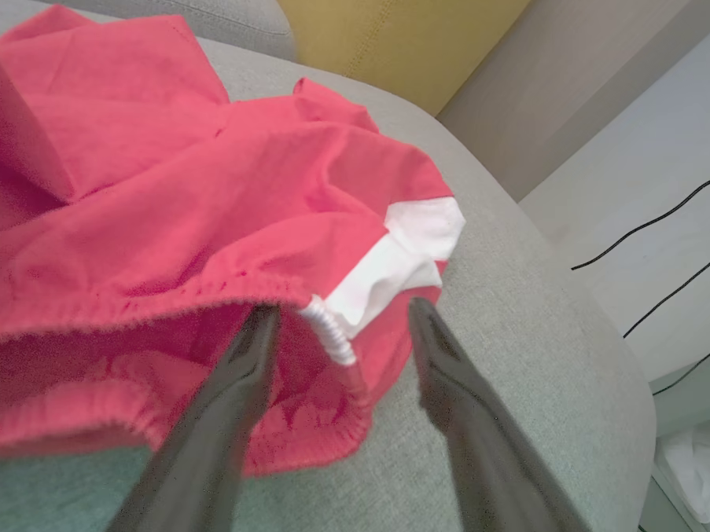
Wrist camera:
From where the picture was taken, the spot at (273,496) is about 12 cm away.
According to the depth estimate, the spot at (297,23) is 56 cm from the camera.
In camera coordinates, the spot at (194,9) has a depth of 43 cm.
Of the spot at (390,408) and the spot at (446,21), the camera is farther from the spot at (446,21).
